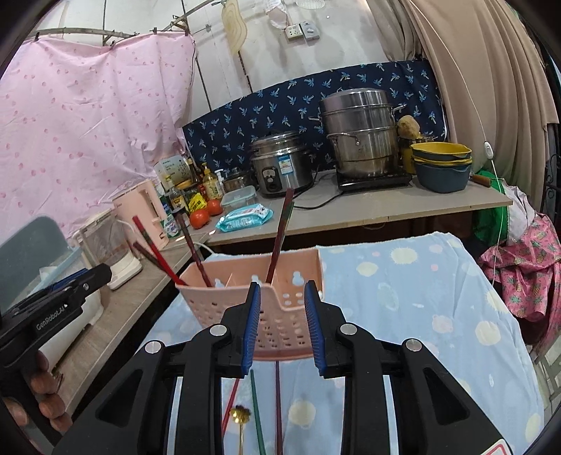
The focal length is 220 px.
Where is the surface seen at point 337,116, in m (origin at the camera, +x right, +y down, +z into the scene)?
(0.191, -0.410, 0.650)

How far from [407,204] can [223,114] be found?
3.385ft

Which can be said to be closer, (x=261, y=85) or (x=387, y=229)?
(x=387, y=229)

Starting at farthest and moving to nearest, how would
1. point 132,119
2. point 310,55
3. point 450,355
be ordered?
point 310,55, point 132,119, point 450,355

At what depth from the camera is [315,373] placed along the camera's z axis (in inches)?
9.84

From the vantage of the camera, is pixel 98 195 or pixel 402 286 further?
pixel 98 195

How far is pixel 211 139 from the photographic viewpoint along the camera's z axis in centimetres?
114.5

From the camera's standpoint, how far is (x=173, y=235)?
2.715 ft

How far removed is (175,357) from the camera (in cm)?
6.5

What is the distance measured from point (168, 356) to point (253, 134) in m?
1.19

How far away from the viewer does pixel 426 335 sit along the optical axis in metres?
0.24

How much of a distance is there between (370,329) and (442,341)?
0.12 metres

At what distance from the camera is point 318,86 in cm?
88.0

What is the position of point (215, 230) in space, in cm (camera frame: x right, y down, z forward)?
(-24.7, -1.9, 78.1)

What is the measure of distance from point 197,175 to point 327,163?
0.71m

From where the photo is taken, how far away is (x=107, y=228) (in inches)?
20.36

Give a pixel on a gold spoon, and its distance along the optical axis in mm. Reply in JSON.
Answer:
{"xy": [240, 417], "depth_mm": 201}

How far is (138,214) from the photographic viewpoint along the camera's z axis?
0.62m
